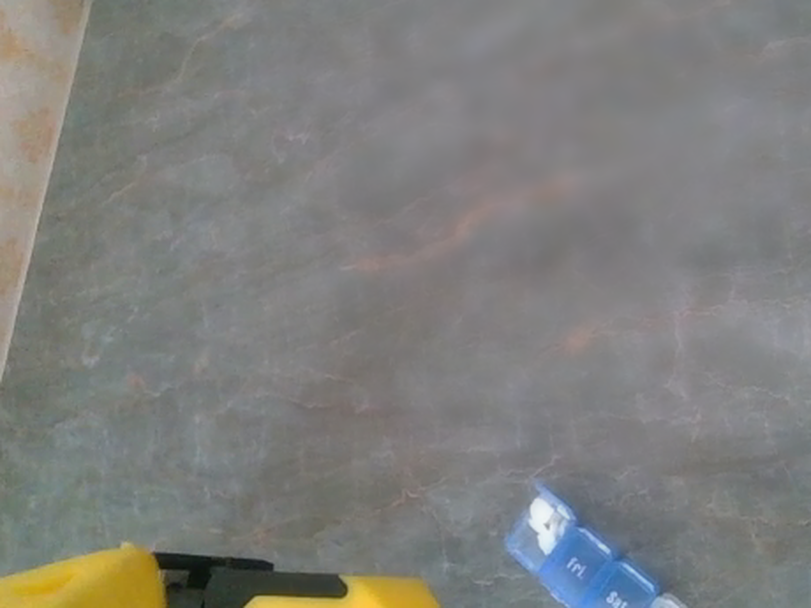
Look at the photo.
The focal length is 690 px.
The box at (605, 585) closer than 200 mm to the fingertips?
No.
